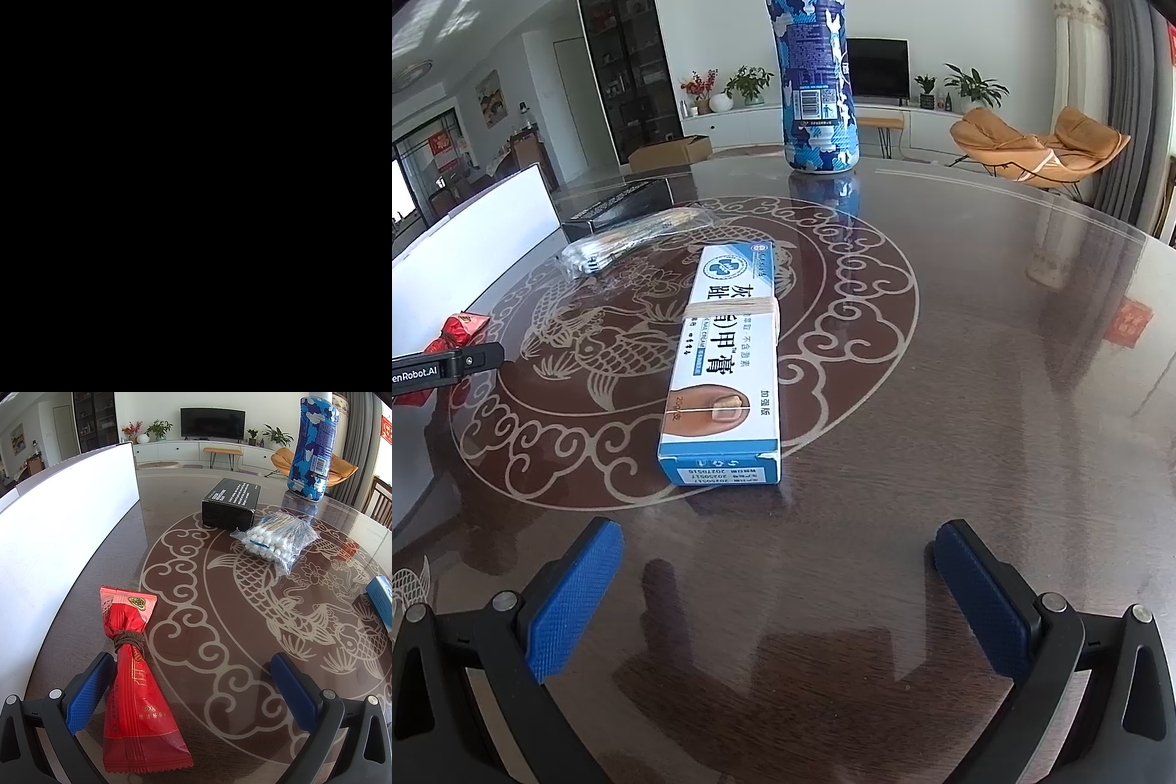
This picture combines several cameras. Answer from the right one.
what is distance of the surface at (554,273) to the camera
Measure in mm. 293
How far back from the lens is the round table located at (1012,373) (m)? 0.158
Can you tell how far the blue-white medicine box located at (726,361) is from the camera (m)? 0.142
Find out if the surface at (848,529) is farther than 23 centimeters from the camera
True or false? false
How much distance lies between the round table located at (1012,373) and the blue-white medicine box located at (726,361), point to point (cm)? 13.5
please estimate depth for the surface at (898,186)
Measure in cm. 33.8
